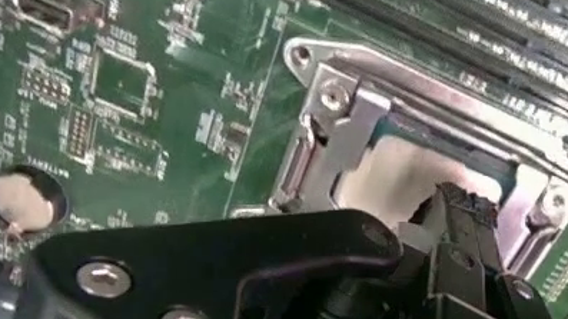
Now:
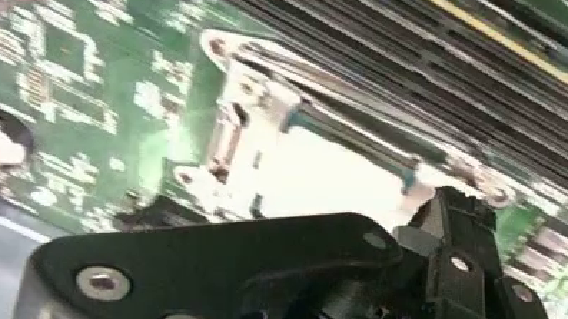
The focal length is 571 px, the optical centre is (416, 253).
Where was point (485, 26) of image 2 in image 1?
out of view
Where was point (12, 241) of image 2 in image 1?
out of view
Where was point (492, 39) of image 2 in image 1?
out of view
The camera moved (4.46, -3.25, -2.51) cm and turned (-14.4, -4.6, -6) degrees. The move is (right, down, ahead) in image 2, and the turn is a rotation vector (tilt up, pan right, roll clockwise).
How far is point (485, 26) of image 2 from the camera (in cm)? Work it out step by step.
Same point in image 1: out of view, so can't triangulate
Estimated depth ≈ 14.1 cm
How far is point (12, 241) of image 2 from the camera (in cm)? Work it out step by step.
Same point in image 1: out of view, so can't triangulate
Estimated depth ≈ 22.5 cm
